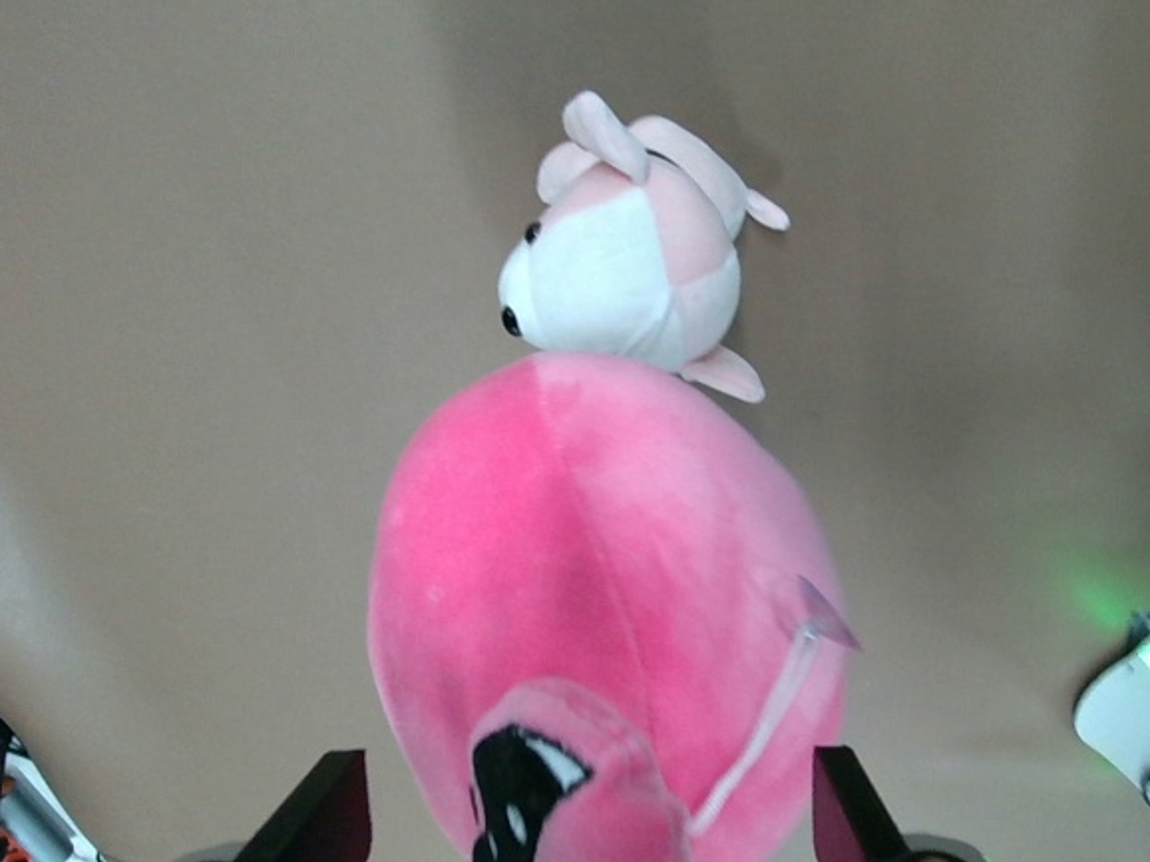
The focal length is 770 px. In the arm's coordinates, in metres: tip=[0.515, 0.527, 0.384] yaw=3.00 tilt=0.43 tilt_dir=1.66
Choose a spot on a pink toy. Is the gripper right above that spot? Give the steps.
Pink toy: at (607, 665)
Spot straight below the gripper: (590, 761)
Offset right in the image ≈ 0.005 m
Offset up in the image ≈ 0.008 m
Image right, in the arm's axes = (cos(yaw), sin(yaw)) = (cos(3.00), sin(3.00)) = (-0.990, 0.141)
Image up, in the arm's axes = (-sin(yaw), cos(yaw)) = (-0.141, -0.990)
Move = offset right × image right + offset up × image up = 0.005 × (-0.990, 0.141) + 0.008 × (-0.141, -0.990) = (-0.006, -0.007) m
Goal = tip + move = (0.515, 0.527) + (-0.006, -0.007) = (0.509, 0.520) m
Length of the move = √((-0.006)² + (-0.007)²) = 0.009 m
Lined up (within 0.02 m)? 0.009 < 0.02, so yes
